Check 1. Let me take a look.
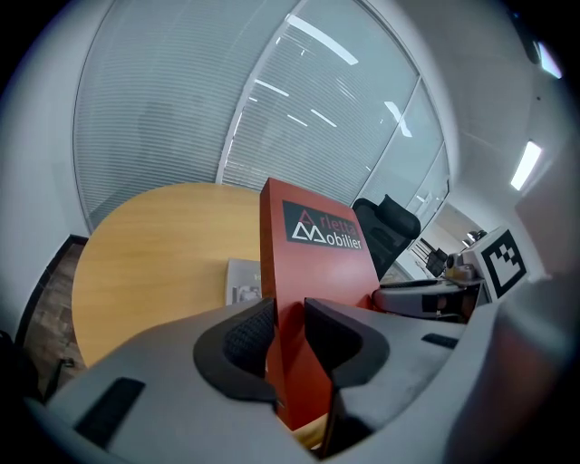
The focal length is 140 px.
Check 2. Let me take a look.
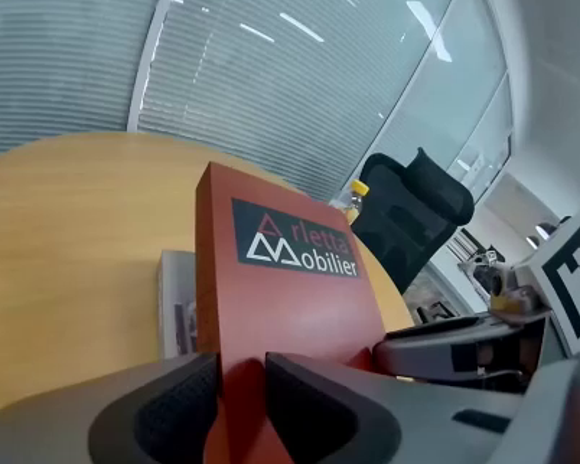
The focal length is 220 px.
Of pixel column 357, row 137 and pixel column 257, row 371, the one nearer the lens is pixel column 257, row 371.
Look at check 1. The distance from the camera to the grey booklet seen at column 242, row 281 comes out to 26.2 centimetres.
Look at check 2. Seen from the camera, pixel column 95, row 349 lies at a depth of 13.1 centimetres.
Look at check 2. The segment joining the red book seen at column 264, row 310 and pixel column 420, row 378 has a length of 13.0 centimetres.
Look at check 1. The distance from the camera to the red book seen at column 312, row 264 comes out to 12.7 centimetres.
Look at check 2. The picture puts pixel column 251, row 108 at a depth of 75.0 centimetres.
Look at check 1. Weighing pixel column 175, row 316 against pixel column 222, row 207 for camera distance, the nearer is pixel column 175, row 316.
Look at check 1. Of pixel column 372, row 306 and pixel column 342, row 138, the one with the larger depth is pixel column 342, row 138.
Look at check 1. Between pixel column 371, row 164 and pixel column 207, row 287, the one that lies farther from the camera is pixel column 371, row 164.
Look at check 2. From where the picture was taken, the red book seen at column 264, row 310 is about 11.8 centimetres away.
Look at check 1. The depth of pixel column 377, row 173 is 106.3 centimetres.
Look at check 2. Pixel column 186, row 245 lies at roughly 30.2 centimetres from the camera.
